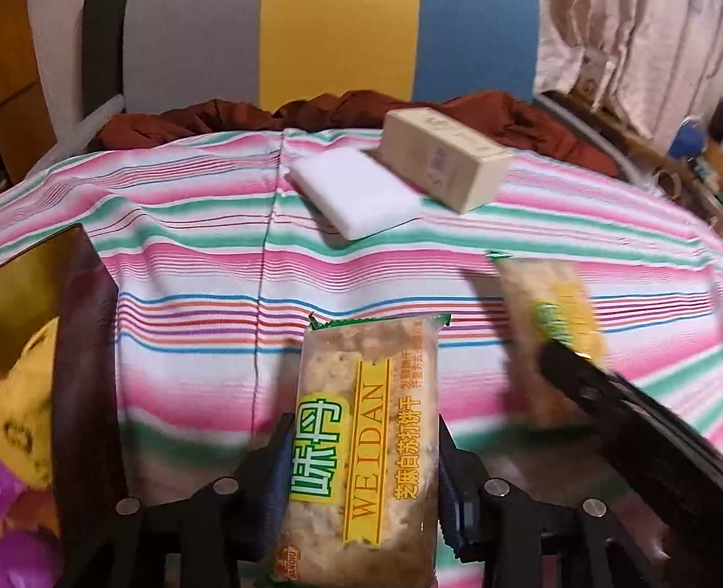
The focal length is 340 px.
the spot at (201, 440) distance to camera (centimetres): 12
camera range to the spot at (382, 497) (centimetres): 8
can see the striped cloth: Yes.
